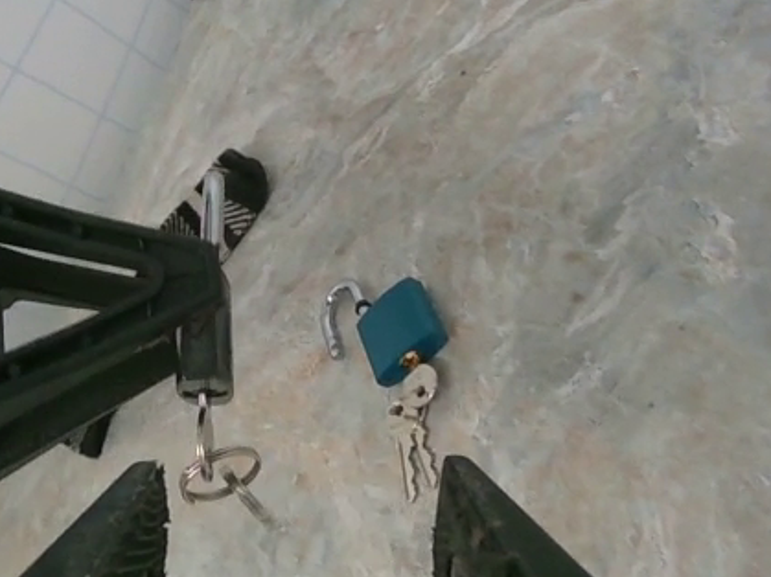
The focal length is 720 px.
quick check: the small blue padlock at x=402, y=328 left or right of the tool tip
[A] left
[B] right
[B] right
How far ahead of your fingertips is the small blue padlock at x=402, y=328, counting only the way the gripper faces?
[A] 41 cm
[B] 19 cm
[B] 19 cm
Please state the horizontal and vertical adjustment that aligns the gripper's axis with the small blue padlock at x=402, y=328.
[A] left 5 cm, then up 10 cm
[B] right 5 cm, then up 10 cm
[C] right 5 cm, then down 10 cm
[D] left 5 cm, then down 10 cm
[C] right 5 cm, then down 10 cm
